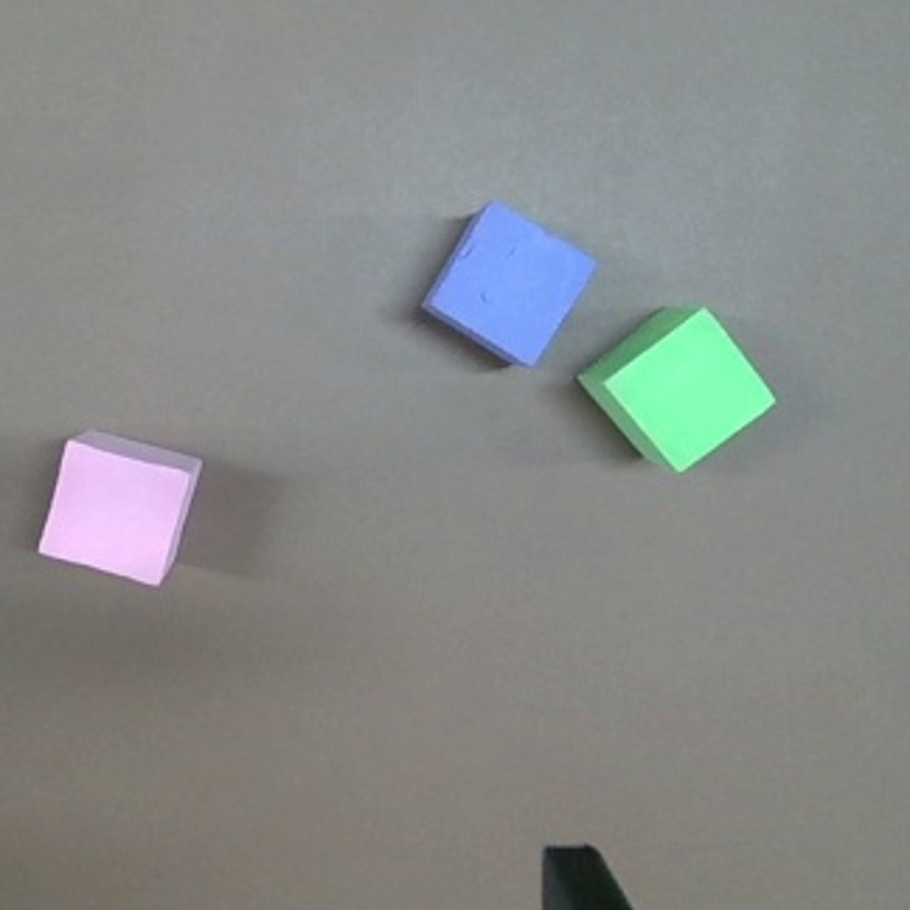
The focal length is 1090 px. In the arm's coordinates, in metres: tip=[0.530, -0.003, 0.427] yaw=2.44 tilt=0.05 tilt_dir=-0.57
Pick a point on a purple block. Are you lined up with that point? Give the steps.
Purple block: pixel (512, 279)
Going straight down, the gripper lands at: (309, 481)
Error right in the image ≈ 0.098 m
Error up in the image ≈ 0.104 m
Image right, in the arm's axes = (cos(yaw), sin(yaw)) = (cos(2.44), sin(2.44)) = (-0.764, 0.645)
Image up, in the arm's axes = (-sin(yaw), cos(yaw)) = (-0.645, -0.764)
Move = error right · image right + error up · image up = 0.098 · (-0.764, 0.645) + 0.104 · (-0.645, -0.764) = (-0.142, -0.016) m
Goal = tip + move = (0.530, -0.003) + (-0.142, -0.016) = (0.388, -0.019) m
Distance to move = √((-0.142)² + (-0.016)²) = 0.143 m
Lined up (within 0.02 m)? 0.143 ≥ 0.02, so no
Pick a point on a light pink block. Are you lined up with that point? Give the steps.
Light pink block: pixel (119, 504)
Going straight down, the gripper lands at: (309, 481)
Error right in the image ≈ -0.091 m
Error up in the image ≈ -0.002 m
Image right, in the arm's axes = (cos(yaw), sin(yaw)) = (cos(2.44), sin(2.44)) = (-0.764, 0.645)
Image up, in the arm's axes = (-sin(yaw), cos(yaw)) = (-0.645, -0.764)
Move = error right · image right + error up · image up = -0.091 · (-0.764, 0.645) + (-0.002) · (-0.645, -0.764) = (0.071, -0.057) m
Goal = tip + move = (0.530, -0.003) + (0.071, -0.057) = (0.601, -0.060) m
Distance to move = √(0.071² + (-0.057)²) = 0.091 m
Lined up (within 0.02 m)? 0.091 ≥ 0.02, so no
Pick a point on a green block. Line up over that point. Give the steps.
Green block: pixel (675, 386)
Going straight down, the gripper lands at: (309, 481)
Error right in the image ≈ 0.176 m
Error up in the image ≈ 0.053 m
Image right, in the arm's axes = (cos(yaw), sin(yaw)) = (cos(2.44), sin(2.44)) = (-0.764, 0.645)
Image up, in the arm's axes = (-sin(yaw), cos(yaw)) = (-0.645, -0.764)
Move = error right · image right + error up · image up = 0.176 · (-0.764, 0.645) + 0.053 · (-0.645, -0.764) = (-0.169, 0.073) m
Goal = tip + move = (0.530, -0.003) + (-0.169, 0.073) = (0.361, 0.070) m
Distance to move = √((-0.169)² + 0.073²) = 0.184 m
Lined up before the move (within 0.02 m)? 0.184 ≥ 0.02, so no
